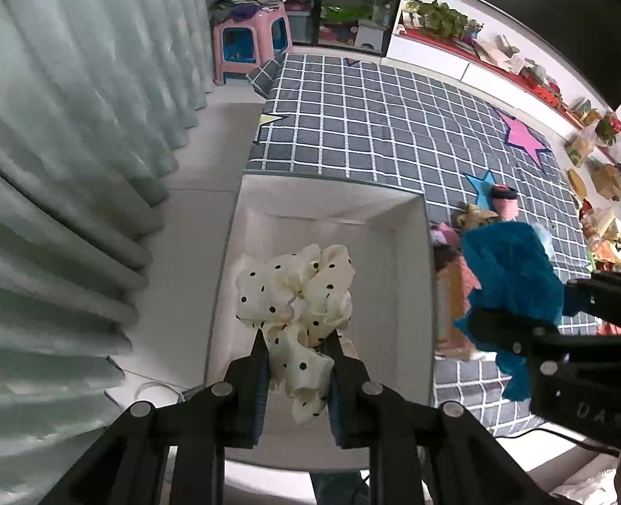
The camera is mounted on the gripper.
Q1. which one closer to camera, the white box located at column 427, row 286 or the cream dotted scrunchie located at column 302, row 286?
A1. the cream dotted scrunchie

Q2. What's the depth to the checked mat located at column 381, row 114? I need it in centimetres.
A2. 47 cm

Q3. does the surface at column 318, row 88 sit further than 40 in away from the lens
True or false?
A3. false

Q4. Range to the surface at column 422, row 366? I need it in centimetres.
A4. 23 cm

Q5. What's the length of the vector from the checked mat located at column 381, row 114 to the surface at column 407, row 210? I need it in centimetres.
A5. 26 cm

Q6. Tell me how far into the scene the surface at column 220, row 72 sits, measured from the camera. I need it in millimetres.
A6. 1208 mm

